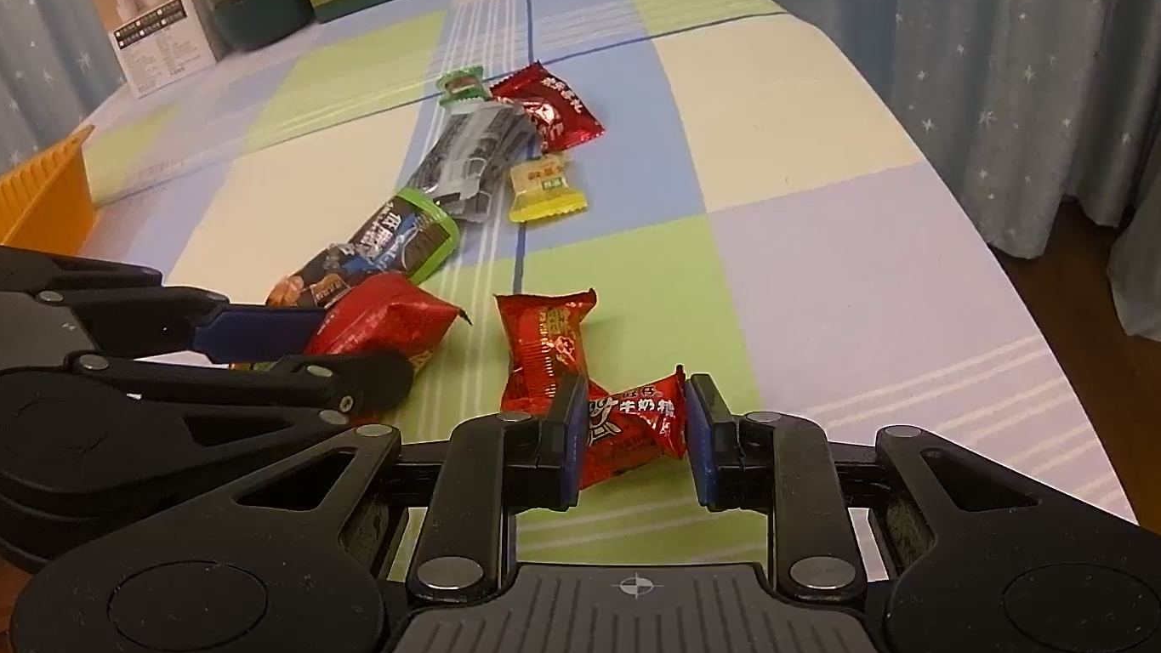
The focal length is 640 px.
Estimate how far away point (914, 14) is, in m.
0.940
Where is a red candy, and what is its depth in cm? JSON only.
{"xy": [563, 122], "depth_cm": 30.0}
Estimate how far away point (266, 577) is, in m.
0.050
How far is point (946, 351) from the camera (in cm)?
17.7
